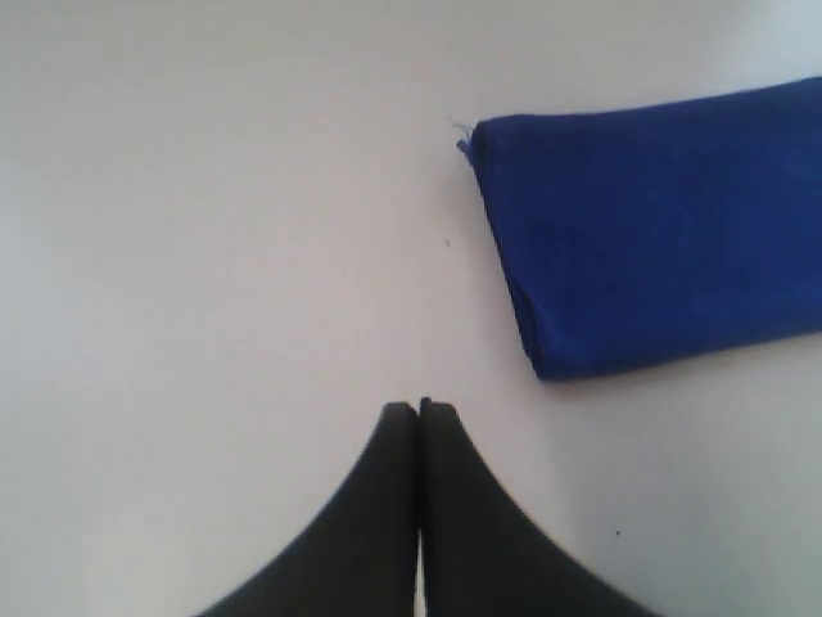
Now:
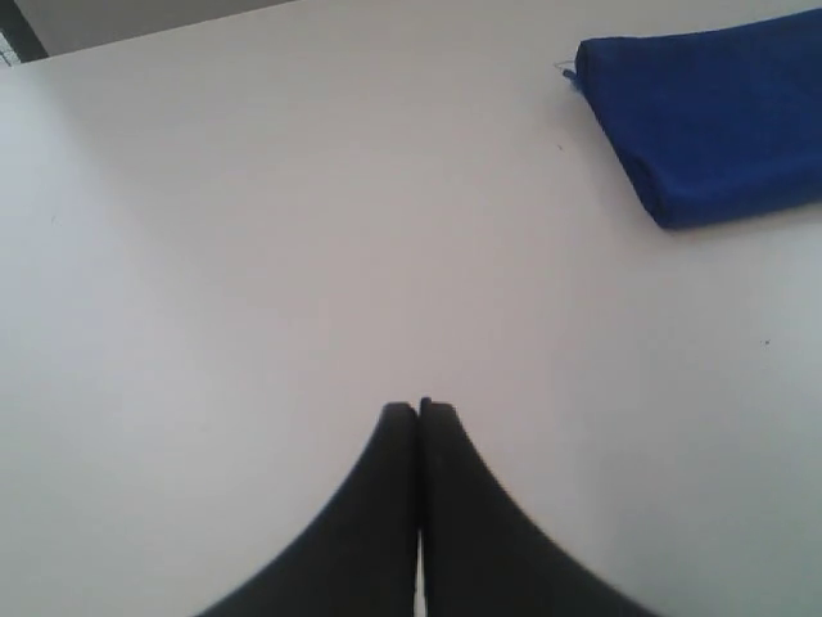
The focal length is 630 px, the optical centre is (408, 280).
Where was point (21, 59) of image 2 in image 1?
out of view
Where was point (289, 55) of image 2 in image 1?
[139, 37]
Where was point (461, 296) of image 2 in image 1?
[335, 451]
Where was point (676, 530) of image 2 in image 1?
out of view
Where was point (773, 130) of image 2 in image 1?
[655, 266]
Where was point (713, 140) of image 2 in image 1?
[598, 272]
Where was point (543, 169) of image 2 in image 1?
[429, 273]
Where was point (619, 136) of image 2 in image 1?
[508, 251]
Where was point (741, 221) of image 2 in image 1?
[613, 373]
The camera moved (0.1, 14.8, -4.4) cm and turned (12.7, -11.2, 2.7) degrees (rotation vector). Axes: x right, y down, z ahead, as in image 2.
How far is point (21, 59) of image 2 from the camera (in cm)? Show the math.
Same point in image 1: out of view, so can't triangulate
Depth: about 74.2 cm
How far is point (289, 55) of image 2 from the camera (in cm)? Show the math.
Same point in image 1: (139, 37)
Lens distortion: small
Without the rotation = (139, 37) rotated by (-12.7, 11.2, -2.7) degrees = (279, 205)
Shift in y = 205 - 55 = 150 px
Pixels from centre = 205 - 280 = -75 px
Depth = (focal length * move down - pixels from centre * move ahead) / shift = (630 * 14.8 - (-75) * (-4.4)) / 150 = (9324 - 330) / 150 = 8994 / 150 = 60.0 cm
